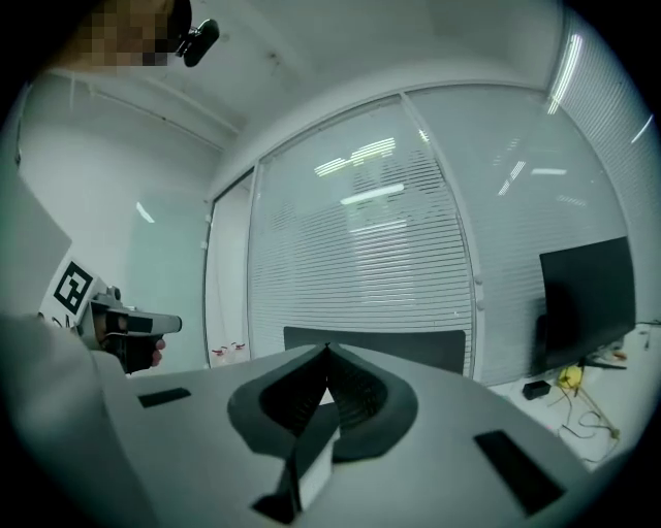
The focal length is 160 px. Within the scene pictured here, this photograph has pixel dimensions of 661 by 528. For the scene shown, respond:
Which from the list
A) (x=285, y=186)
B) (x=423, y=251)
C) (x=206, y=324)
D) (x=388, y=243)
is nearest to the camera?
(x=423, y=251)

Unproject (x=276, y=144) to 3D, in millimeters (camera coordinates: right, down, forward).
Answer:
(-440, -986, 1039)

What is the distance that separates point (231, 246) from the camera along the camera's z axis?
59.95 inches

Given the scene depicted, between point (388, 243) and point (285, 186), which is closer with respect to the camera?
point (388, 243)

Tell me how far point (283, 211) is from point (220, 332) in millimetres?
1589

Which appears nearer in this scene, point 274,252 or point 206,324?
point 274,252

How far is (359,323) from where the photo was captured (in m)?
0.61

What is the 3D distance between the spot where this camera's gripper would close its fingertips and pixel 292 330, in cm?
69.1

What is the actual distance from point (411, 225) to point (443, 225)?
125 millimetres

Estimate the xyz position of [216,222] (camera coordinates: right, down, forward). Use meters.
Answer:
(-1.327, -0.511, 1.541)

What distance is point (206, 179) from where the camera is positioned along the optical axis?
1.62 meters

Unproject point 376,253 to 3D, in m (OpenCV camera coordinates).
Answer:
(0.189, -0.053, 0.624)

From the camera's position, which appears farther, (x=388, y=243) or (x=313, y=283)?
(x=313, y=283)

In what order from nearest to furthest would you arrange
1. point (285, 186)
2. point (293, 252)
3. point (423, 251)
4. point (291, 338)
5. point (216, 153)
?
point (423, 251) < point (291, 338) < point (293, 252) < point (285, 186) < point (216, 153)

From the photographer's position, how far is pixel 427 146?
22.05 inches

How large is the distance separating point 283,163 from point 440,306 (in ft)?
4.21

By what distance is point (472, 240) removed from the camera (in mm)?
447

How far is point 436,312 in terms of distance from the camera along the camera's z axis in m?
0.49

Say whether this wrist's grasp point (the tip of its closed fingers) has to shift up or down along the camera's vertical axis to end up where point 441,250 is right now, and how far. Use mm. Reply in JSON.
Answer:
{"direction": "up", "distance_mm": 113}

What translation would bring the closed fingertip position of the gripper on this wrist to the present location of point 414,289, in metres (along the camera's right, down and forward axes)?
(0.321, 0.034, 0.431)

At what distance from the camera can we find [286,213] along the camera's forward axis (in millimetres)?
898

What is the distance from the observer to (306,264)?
30.65 inches

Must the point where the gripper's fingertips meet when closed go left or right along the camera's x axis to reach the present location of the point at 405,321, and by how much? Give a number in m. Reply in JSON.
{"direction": "right", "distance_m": 0.289}

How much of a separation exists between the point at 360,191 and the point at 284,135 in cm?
96.1

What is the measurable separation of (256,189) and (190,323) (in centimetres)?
145.7

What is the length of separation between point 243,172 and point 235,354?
6.693ft

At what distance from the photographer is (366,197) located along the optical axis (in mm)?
676
